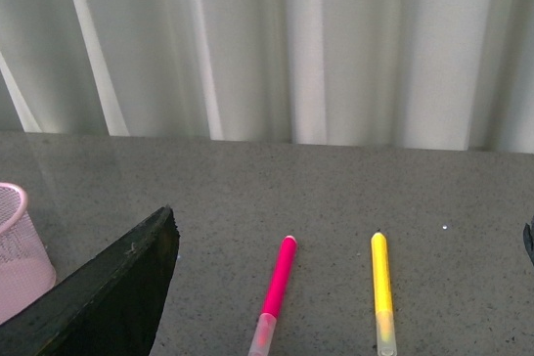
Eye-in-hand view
> Say whether the arm needs to shift left or right to align with the pink pen.
left
> Along the gripper's forward direction, how far do the fingertips have left to the pink pen? Measure in centimetres.
roughly 15.0 centimeters
> Determine, in the wrist camera frame, whether the TCP must shift up or down to point straight at the pink pen.
down
